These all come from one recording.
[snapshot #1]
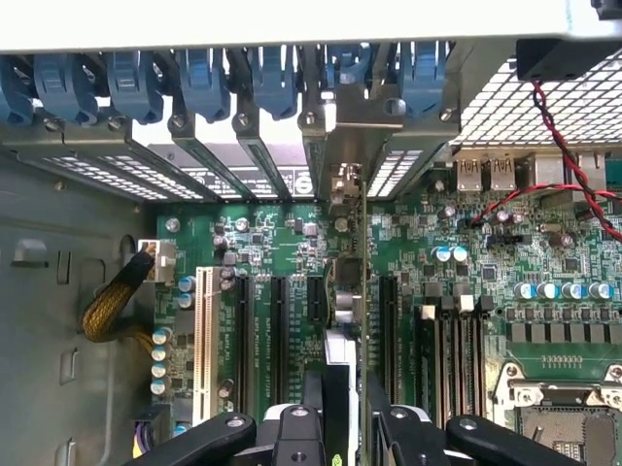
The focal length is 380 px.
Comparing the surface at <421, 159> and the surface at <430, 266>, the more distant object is the surface at <430, 266>.
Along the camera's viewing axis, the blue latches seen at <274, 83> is 104 millimeters out.
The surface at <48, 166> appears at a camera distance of 139 millimeters.
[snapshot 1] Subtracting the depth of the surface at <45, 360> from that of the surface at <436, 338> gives 55 millimeters.
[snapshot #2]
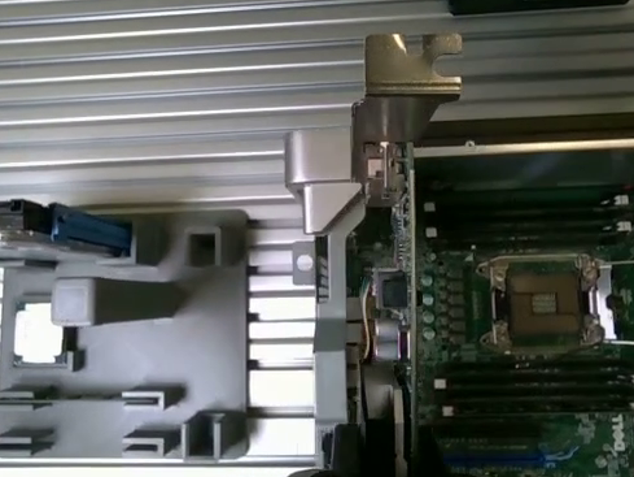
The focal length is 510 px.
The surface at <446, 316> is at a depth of 401 millimeters.
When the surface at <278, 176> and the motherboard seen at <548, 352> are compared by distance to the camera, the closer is the motherboard seen at <548, 352>.
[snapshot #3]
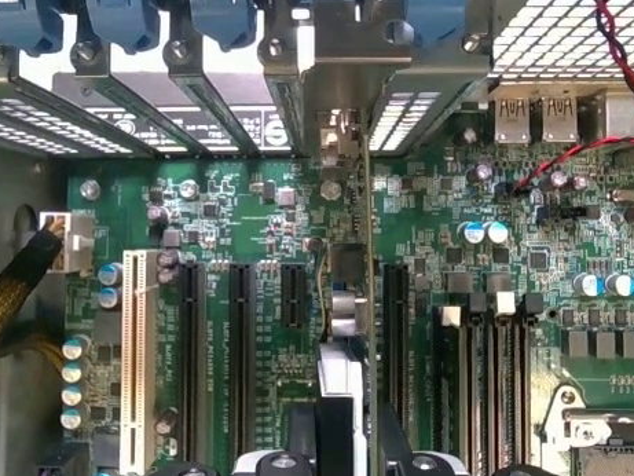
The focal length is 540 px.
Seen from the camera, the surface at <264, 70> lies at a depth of 113 millimeters.
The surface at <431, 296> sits 220 millimeters from the camera.
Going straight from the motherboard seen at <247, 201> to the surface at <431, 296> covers 84 millimeters.
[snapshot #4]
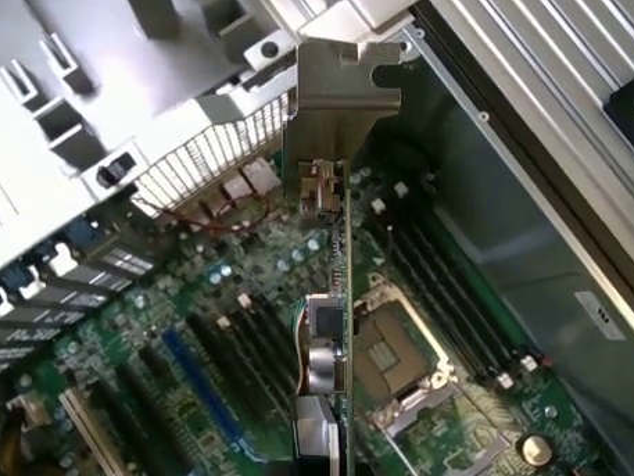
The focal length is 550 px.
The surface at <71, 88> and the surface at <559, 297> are 377 millimeters apart.
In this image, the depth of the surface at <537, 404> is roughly 386 millimeters.
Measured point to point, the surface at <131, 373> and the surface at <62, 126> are 191 millimeters apart.
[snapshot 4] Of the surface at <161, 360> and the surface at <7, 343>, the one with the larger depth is the surface at <161, 360>.
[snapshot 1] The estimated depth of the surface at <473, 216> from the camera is 219 millimeters.
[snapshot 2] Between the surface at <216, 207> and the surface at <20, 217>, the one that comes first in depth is the surface at <20, 217>.
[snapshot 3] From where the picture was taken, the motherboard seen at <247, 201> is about 222 millimeters away.
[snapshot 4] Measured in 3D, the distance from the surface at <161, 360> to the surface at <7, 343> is 102 millimeters.
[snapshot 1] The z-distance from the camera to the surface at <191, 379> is 219 millimeters.
